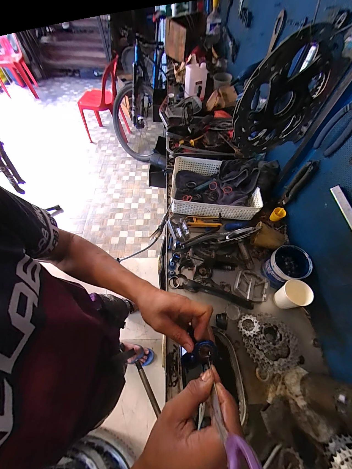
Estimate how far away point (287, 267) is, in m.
0.503
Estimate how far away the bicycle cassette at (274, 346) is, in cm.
47.6
